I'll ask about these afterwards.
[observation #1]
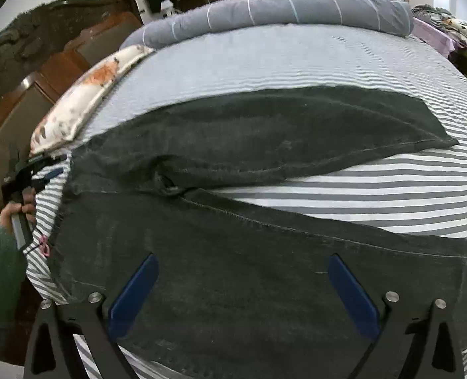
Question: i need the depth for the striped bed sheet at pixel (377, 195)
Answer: The camera is 7.8 in from the striped bed sheet at pixel (377, 195).

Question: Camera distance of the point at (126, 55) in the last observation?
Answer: 26.3 in or so.

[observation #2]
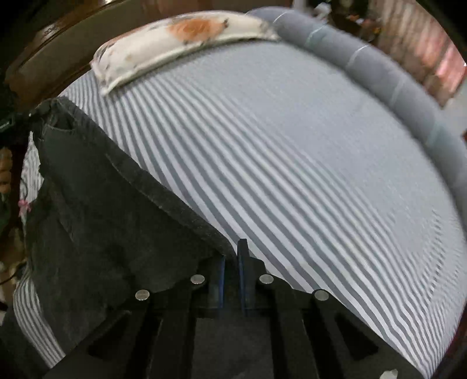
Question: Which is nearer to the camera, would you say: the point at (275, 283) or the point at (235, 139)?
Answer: That's the point at (275, 283).

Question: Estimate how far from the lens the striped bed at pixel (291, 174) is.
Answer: It's 9.8 in away.

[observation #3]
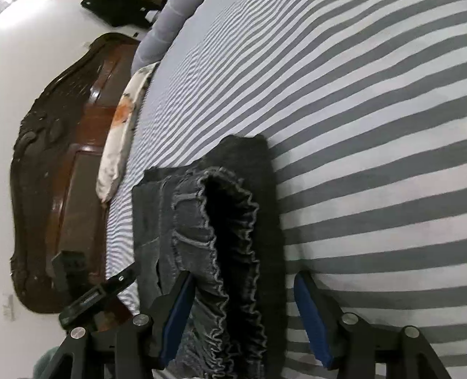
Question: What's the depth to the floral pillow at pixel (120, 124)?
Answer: About 32.0 in from the camera.

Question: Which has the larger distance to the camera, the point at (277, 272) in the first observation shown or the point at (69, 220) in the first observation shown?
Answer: The point at (69, 220) in the first observation shown is further away.

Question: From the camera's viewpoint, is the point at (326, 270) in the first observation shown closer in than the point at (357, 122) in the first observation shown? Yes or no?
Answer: yes

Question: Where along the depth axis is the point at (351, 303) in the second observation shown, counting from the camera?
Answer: 7.0 in or so.

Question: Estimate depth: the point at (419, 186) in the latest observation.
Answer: It's 2.4 in away.

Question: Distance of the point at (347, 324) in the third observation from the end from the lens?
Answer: 5.5 in.

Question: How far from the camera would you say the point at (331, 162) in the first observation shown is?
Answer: I'd say 9.2 in.

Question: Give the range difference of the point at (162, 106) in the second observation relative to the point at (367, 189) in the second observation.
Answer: It's 2.0 in deeper.

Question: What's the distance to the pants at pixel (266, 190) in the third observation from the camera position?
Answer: About 4.9 in from the camera.

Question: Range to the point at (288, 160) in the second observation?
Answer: That's 10.2 in.

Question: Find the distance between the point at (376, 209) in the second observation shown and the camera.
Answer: I'd say 9.3 in.

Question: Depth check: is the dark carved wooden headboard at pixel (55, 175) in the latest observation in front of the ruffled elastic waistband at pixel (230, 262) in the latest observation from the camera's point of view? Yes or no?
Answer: no

